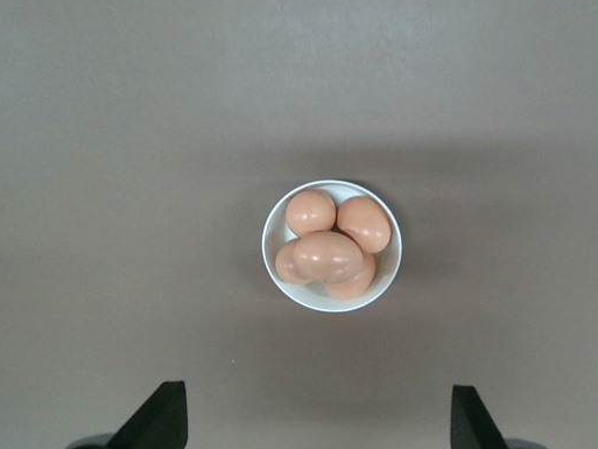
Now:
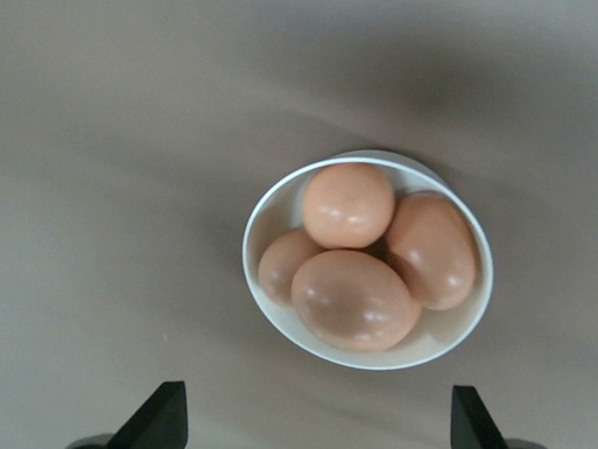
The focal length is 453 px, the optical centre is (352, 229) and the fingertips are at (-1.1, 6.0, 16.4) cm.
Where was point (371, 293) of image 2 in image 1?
[335, 247]
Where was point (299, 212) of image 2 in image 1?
[288, 230]
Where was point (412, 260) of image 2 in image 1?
[352, 229]
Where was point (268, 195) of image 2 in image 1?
[268, 221]
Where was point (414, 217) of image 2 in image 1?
[347, 208]
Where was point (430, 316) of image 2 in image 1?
[381, 265]
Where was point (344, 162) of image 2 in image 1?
[300, 190]
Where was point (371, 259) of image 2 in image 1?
[330, 232]
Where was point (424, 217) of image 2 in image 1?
[353, 206]
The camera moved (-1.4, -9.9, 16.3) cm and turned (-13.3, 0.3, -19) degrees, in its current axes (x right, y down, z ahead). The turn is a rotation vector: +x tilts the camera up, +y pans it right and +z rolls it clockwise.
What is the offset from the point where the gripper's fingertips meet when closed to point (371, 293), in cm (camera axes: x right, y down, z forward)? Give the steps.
In image 1: (335, 247)
Lens distortion: small
Corrected for the turn = (335, 247) rotated by (13.3, -0.3, 19) degrees = (345, 136)
Shift in y = 136 - 293 = -157 px
Pixels from centre = 136 - 229 = -93 px
Depth = (focal length * move down - pixels from centre * move ahead) / shift = (453 * (-9.9) - (-93) * 16.3) / (-157) = (-4484.7 - (-1515.9)) / (-157) = -2968.8 / (-157) = 18.9 cm
Right of the camera = (x - centre x) * depth / focal length = (371 - 352) * 18.9 / 453 = 0.8 cm
Down from the camera = (y - centre y) * depth / focal length = (293 - 229) * 18.9 / 453 = 2.7 cm
From the fingertips = (right, down, depth) - fingertips = (0.8, 2.7, 18.9) - (-1.1, 6.0, 16.4) = (1.9, -3.3, 2.5) cm
Between the fingers? no
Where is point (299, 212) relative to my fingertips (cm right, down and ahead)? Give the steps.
In image 1: (288, 230)
Lens distortion: small
Corrected for the turn = (288, 230) rotated by (13.3, -0.3, 19) degrees = (305, 103)
Shift in y = 103 - 212 = -109 px
Pixels from centre = 103 - 229 = -126 px
Depth = (focal length * move down - pixels from centre * move ahead) / shift = (453 * (-9.9) - (-126) * 16.3) / (-109) = (-4484.7 - (-2053.8)) / (-109) = -2430.9 / (-109) = 22.3 cm
Right of the camera = (x - centre x) * depth / focal length = (299 - 352) * 22.3 / 453 = -2.6 cm
Down from the camera = (y - centre y) * depth / focal length = (212 - 229) * 22.3 / 453 = -0.8 cm
From the fingertips = (right, down, depth) - fingertips = (-2.6, -0.8, 22.3) - (-1.1, 6.0, 16.4) = (-1.5, -6.8, 5.9) cm
Between the fingers? no
